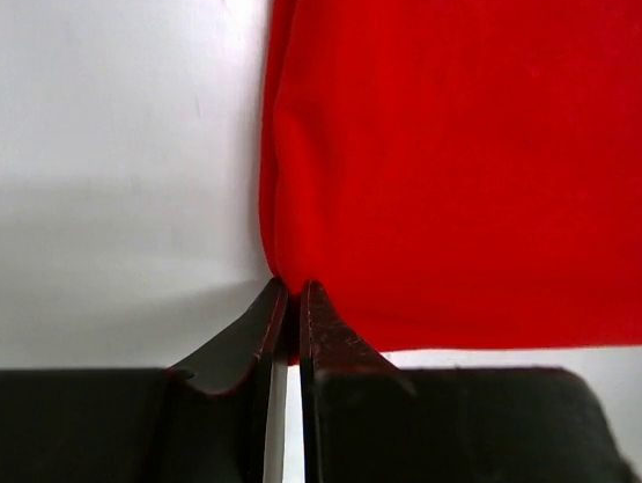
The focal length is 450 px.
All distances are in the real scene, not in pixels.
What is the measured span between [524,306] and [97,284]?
16.0 cm

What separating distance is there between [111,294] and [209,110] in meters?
0.066

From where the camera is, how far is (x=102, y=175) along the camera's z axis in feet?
0.438

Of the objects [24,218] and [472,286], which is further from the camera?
[472,286]

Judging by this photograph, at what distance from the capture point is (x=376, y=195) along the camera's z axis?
0.153m

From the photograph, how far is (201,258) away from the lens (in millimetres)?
149

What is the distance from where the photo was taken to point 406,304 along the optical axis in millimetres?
165

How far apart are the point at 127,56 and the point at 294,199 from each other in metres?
0.064

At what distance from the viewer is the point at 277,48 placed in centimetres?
13.7

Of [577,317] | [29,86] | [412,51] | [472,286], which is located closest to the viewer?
[29,86]

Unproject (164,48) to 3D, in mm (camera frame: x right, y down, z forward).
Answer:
(-46, -57, 131)

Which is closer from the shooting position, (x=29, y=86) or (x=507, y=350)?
(x=29, y=86)

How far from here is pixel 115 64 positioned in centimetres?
12.8

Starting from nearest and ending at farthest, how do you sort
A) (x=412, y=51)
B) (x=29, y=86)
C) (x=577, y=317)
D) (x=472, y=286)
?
(x=29, y=86), (x=412, y=51), (x=472, y=286), (x=577, y=317)

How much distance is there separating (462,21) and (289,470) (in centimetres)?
17.6

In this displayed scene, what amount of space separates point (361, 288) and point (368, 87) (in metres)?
0.067

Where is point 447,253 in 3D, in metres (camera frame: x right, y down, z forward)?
(0.046, 0.004, 0.167)

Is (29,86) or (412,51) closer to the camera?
(29,86)

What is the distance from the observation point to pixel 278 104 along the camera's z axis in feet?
0.451

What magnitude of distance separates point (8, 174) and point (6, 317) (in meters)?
0.044

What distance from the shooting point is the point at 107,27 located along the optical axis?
0.410 feet

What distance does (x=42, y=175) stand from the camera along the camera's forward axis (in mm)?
129

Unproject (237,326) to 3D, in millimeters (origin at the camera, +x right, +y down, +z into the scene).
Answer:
(-19, 19, 101)
